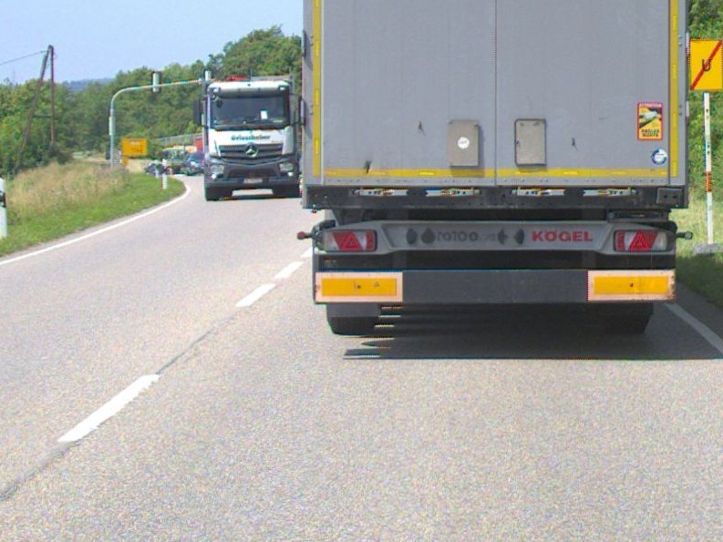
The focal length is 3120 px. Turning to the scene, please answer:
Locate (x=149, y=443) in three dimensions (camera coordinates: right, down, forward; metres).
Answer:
(-1.03, 0.83, 15.38)

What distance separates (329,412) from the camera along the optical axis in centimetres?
1709

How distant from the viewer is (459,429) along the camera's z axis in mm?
16003

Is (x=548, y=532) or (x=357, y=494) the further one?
(x=357, y=494)

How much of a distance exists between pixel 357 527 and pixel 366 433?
3737mm

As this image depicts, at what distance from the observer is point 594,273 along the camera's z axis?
2101 centimetres

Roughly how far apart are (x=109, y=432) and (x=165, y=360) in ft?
16.0

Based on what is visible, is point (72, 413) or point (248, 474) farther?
point (72, 413)

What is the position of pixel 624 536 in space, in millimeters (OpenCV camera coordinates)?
(996, 1007, 11871)

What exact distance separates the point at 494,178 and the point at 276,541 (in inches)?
328

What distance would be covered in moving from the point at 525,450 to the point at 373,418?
5.77 ft

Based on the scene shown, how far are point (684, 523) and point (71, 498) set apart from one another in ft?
8.39

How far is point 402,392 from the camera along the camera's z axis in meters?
18.3

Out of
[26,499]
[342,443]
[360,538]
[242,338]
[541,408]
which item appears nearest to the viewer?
[360,538]

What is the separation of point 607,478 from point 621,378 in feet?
18.3

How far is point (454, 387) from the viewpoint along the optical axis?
18.5 metres

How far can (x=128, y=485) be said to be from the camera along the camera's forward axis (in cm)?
1348

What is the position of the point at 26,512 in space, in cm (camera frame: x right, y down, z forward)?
(-134, 96, 1269)

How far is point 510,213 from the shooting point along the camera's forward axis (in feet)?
76.6

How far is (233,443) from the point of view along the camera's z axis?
49.8ft

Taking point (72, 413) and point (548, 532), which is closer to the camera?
point (548, 532)

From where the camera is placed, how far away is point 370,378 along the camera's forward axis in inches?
770

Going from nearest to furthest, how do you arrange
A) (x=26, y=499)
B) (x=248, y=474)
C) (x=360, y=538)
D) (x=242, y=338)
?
(x=360, y=538) < (x=26, y=499) < (x=248, y=474) < (x=242, y=338)
